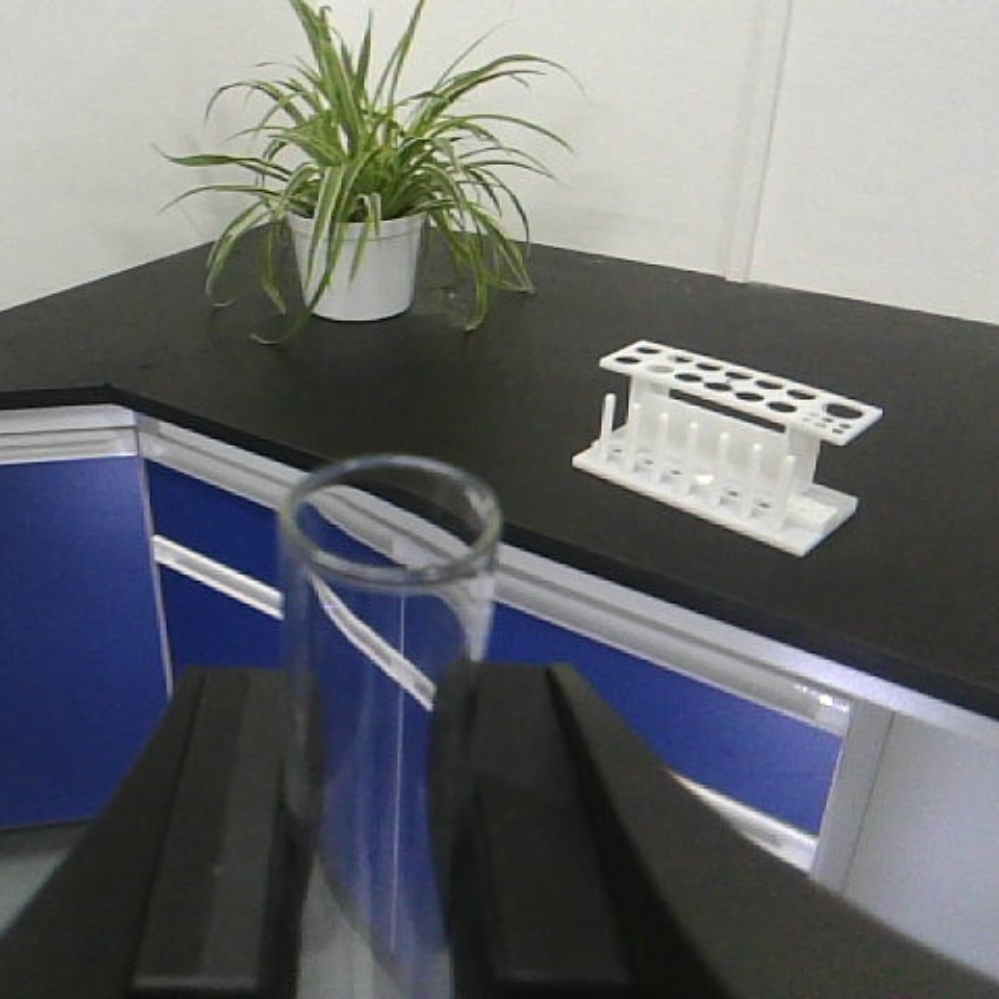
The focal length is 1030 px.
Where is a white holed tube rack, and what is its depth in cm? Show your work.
Location: (683, 452)
Opposite edges: (702, 517), (748, 369)
Size in the image = √((748 − 702)² + (517 − 369)²) = 155 px
True size ≈ 13.5 cm
Depth = focal length × true size ÷ size in the image = 1030 × 13.5 ÷ 155 = 89.7 cm
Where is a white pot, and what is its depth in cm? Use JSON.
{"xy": [377, 292], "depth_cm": 125.8}
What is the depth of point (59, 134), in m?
1.317
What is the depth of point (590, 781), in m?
0.094
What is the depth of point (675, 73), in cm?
134.7
